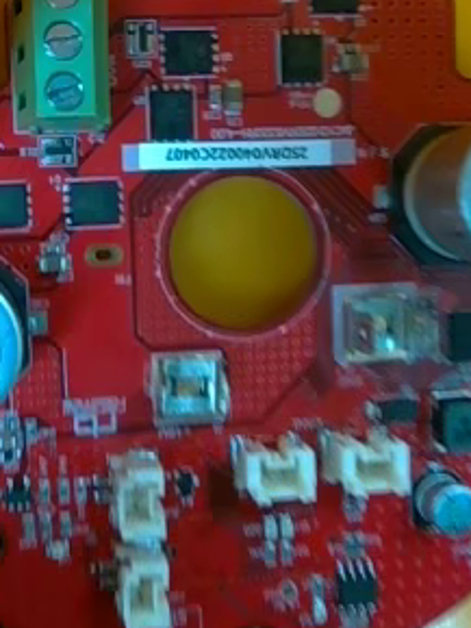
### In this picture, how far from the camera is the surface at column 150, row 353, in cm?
10 cm

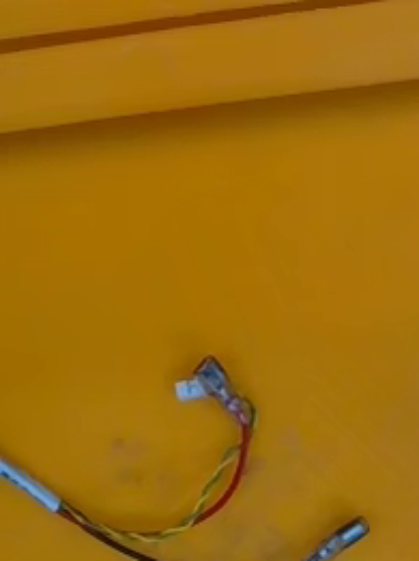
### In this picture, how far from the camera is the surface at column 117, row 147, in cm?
23 cm

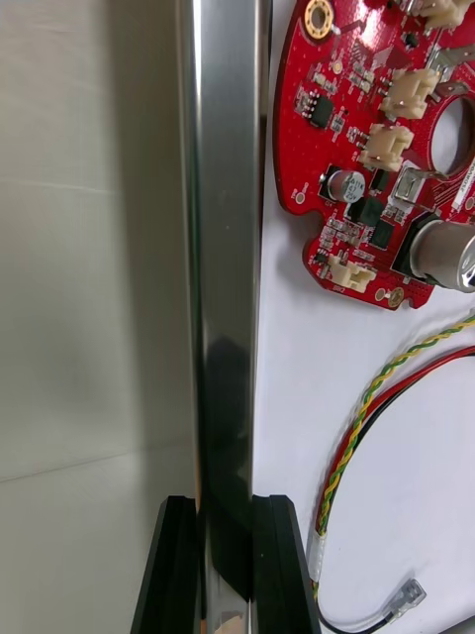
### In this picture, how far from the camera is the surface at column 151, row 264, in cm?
9 cm

